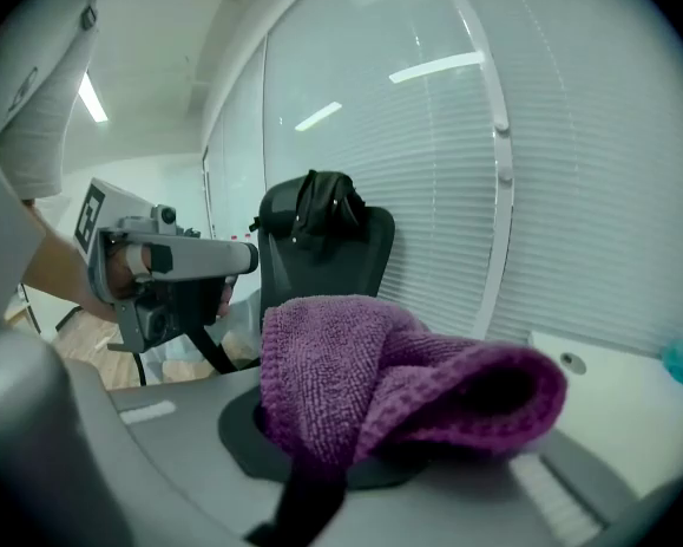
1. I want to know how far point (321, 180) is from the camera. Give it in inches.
19.1 inches
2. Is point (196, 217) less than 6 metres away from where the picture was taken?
yes
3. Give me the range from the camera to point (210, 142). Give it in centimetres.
195.9 centimetres
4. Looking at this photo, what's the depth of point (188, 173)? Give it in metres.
2.561 metres
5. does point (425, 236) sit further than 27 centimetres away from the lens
yes
